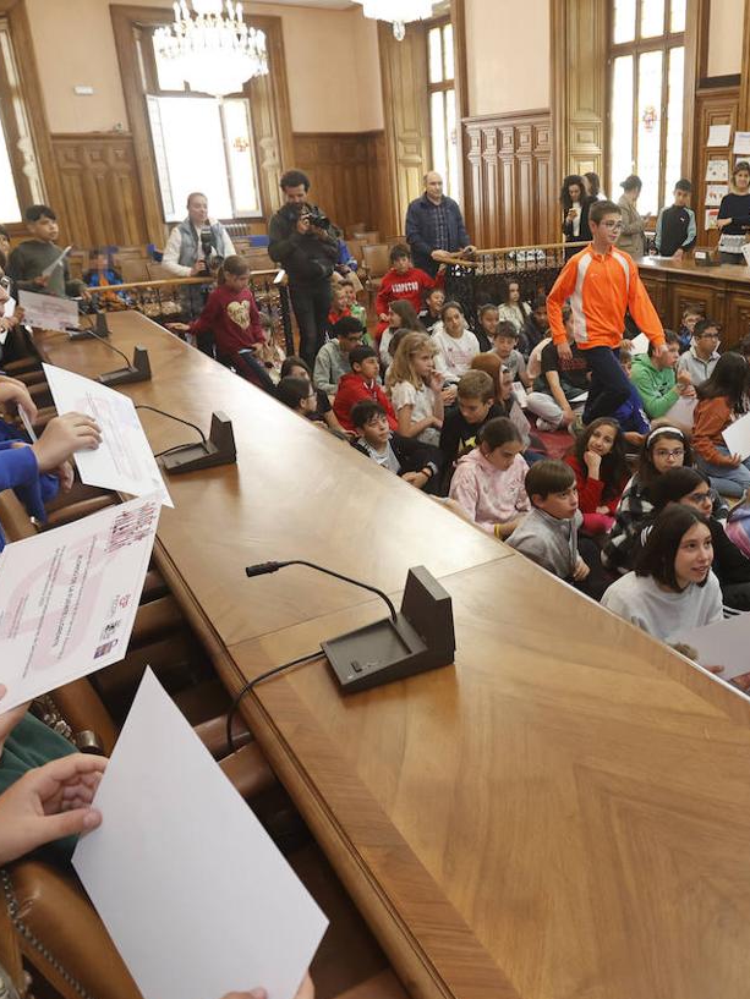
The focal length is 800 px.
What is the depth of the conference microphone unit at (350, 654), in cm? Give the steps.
Edges: (247, 575), (433, 575)
Real span ~ 27.6 cm
Span in pixels = 433 - 247 = 186 px
Depth = focal length * real span / span in pixels = 800 * 27.6 / 186 = 118.7 cm
